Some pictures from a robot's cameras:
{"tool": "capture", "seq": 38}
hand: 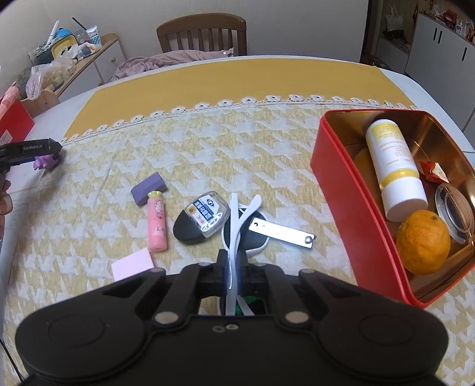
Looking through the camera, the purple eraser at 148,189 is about 213 millimetres away.
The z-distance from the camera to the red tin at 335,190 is 178 millimetres.
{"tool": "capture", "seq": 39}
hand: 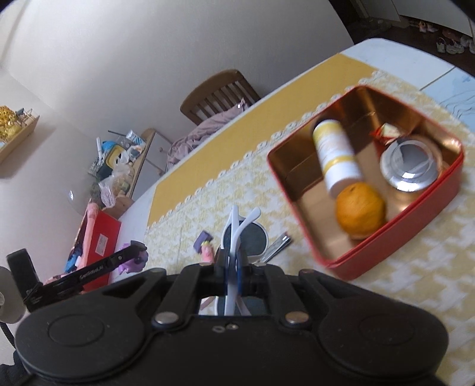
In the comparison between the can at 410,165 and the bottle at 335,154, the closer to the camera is the can.
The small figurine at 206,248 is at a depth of 358 millimetres.
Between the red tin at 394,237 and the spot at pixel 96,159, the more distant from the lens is the spot at pixel 96,159.
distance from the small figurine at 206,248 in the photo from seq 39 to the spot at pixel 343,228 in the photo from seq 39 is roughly 231 millimetres
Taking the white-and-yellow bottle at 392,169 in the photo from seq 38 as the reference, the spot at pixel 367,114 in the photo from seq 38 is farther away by 28 millimetres.
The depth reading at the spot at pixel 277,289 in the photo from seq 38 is 75 millimetres.
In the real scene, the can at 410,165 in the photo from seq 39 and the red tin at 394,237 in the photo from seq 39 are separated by 82 millimetres, point to point.
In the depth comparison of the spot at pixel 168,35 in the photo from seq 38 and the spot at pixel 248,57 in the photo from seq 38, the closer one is the spot at pixel 248,57 in the photo from seq 38.
